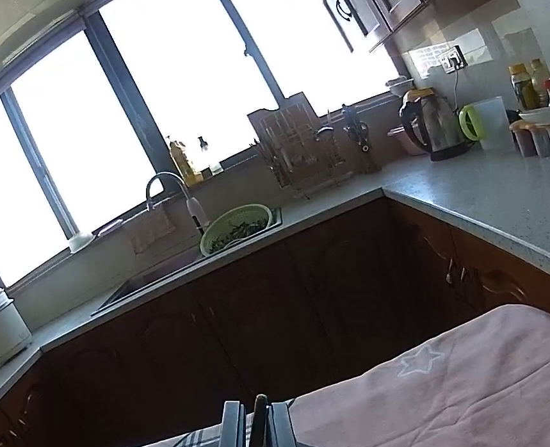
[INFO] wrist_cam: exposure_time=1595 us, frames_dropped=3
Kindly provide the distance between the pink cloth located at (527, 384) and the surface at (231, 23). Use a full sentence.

The pink cloth located at (527, 384) and the surface at (231, 23) sit about 1.9 m from each other.

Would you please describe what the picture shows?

A tilted view shows a counter with dark wooden cabinets below, a sink with a green basket of leafy greens, a kettle and bottles, bright windows behind, and a pink cloth with a star in front.

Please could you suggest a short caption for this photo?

Tilted view of a kitchen counter by bright windows

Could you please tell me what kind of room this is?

A kitchen

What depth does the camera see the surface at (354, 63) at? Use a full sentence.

The camera is separated from the surface at (354, 63) by 1.8 m.

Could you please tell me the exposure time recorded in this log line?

The recorded exposure time is 1595 us.

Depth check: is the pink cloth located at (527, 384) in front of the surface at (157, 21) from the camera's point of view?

Yes.

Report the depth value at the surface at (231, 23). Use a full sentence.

The surface at (231, 23) has a depth from the camera of 1.7 m.

